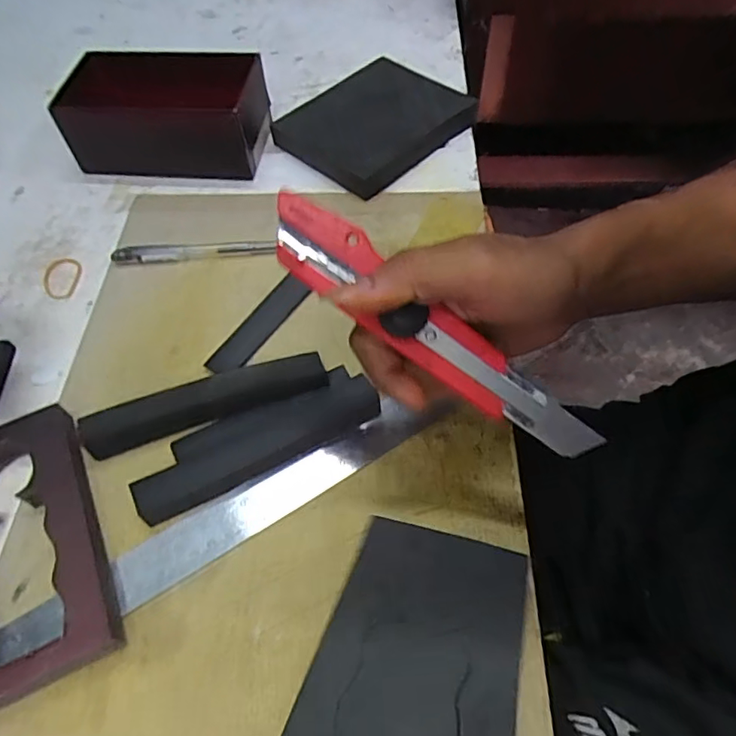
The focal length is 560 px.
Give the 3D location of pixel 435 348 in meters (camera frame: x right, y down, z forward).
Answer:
(0.031, -0.009, 0.254)

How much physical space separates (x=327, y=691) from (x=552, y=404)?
154 millimetres

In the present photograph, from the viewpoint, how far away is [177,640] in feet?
0.916

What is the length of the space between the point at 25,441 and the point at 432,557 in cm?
24.3

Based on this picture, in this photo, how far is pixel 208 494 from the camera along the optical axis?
1.042 ft

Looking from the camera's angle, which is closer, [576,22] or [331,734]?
[331,734]

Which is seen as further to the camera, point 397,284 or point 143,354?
point 143,354

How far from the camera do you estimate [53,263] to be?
439 mm

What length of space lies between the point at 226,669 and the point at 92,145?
43.3 centimetres

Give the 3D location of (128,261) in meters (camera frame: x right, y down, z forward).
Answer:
(-0.184, -0.082, 0.428)

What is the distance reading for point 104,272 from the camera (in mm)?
427

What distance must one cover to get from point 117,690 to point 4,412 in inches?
7.80

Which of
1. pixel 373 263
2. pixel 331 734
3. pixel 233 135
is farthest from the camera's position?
pixel 233 135

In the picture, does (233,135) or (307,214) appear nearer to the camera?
(307,214)

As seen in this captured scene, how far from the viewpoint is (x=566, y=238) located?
26.3 centimetres

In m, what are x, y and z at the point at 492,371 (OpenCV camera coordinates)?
(0.057, 0.002, 0.254)

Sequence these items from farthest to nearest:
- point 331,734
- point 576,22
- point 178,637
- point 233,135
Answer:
point 576,22
point 233,135
point 178,637
point 331,734

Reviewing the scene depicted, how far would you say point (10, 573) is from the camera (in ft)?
0.980

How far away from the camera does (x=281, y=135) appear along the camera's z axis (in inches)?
19.74

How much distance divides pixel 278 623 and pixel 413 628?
0.251 feet

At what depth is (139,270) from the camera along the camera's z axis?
1.397ft

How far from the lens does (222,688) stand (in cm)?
26.6

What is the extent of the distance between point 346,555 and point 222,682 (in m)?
0.083
